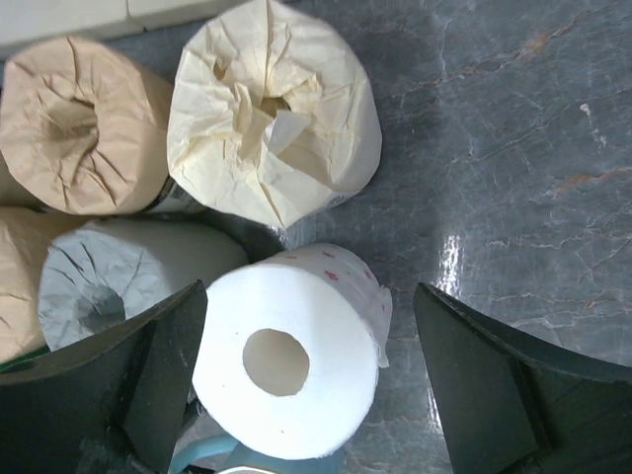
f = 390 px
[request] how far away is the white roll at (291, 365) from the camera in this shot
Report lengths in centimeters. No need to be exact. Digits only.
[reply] 22
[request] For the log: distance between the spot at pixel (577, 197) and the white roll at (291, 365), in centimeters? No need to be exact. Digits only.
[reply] 23
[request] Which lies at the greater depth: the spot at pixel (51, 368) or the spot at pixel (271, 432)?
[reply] spot at pixel (271, 432)
